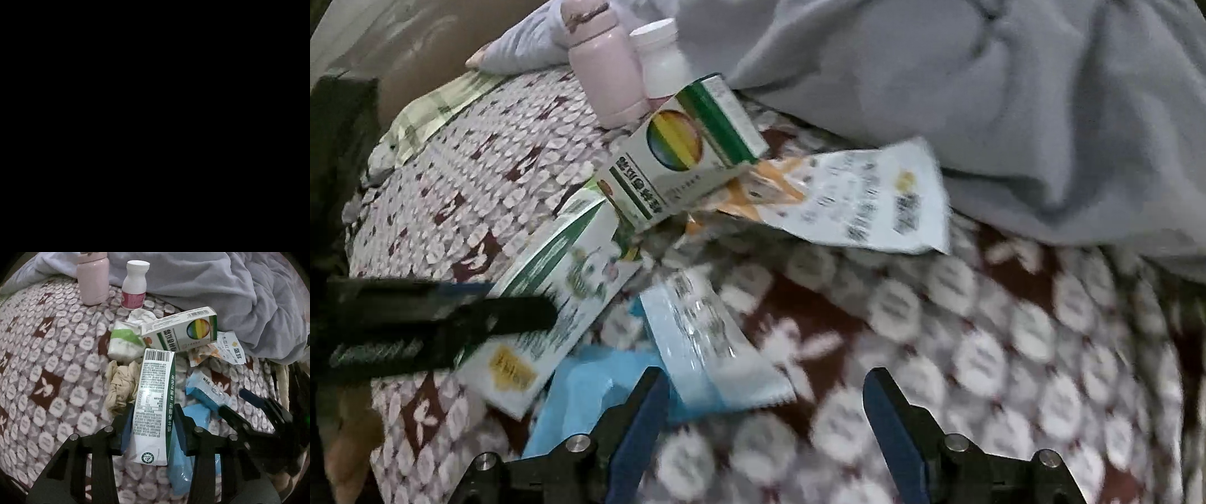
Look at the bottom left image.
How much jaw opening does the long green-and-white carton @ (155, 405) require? Maybe 3 cm.
